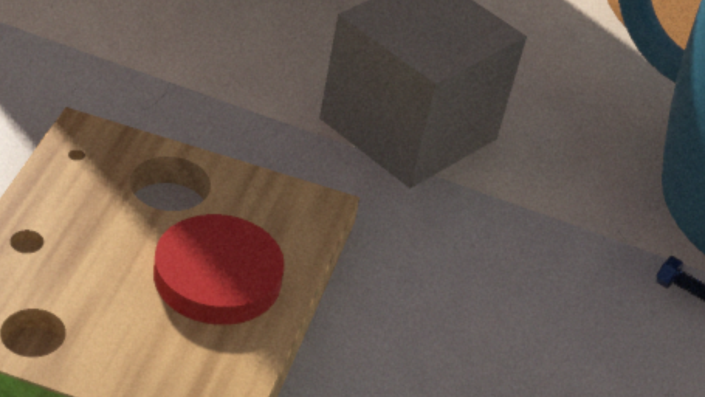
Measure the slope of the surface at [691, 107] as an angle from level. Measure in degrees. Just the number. 86
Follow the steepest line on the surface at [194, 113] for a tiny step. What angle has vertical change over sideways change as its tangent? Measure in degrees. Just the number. 0
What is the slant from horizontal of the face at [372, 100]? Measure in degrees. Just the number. 90
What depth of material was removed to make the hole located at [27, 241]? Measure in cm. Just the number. 0.4
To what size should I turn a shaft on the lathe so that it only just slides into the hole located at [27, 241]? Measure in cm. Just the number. 0.9
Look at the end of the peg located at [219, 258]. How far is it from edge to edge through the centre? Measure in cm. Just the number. 3.4
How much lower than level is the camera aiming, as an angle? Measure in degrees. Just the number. 42
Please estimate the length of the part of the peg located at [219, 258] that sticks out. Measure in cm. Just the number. 0.7
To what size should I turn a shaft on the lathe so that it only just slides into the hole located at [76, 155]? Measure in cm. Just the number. 0.5
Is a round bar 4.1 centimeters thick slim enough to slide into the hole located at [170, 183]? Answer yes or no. No
